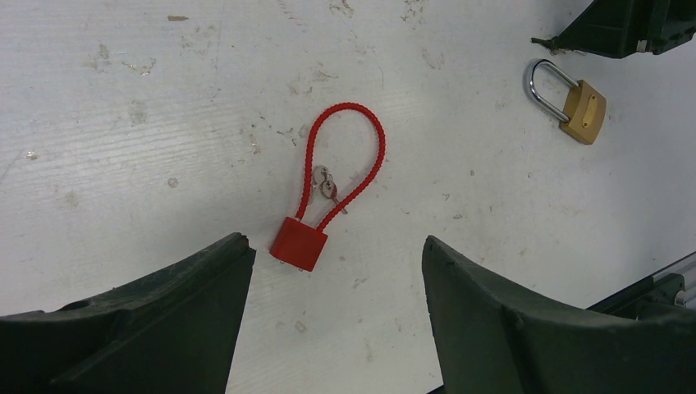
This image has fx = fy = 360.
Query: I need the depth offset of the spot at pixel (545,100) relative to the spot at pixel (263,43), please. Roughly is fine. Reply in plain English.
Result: The difference in camera distance, the spot at pixel (545,100) minus the spot at pixel (263,43), is 105 millimetres.
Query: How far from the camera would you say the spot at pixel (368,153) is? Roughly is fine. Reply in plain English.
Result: The picture puts the spot at pixel (368,153) at a depth of 297 millimetres.
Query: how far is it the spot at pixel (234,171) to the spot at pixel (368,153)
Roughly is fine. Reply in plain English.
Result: The spot at pixel (368,153) lies at a distance from the spot at pixel (234,171) of about 110 millimetres.
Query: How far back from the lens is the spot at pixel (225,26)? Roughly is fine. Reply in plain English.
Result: The picture puts the spot at pixel (225,26) at a depth of 248 millimetres.
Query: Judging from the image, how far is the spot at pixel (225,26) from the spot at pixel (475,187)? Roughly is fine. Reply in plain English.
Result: The straight-line distance between the spot at pixel (225,26) and the spot at pixel (475,187) is 256 millimetres.
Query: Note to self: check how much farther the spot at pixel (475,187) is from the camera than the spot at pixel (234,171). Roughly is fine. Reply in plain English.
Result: The distance from the camera to the spot at pixel (475,187) exceeds that to the spot at pixel (234,171) by 88 millimetres.
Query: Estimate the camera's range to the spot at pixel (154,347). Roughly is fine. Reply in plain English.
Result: The camera depth at the spot at pixel (154,347) is 76 millimetres.
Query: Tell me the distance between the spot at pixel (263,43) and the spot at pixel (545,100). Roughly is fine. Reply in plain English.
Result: Measured point to point, the spot at pixel (263,43) and the spot at pixel (545,100) are 287 millimetres apart.
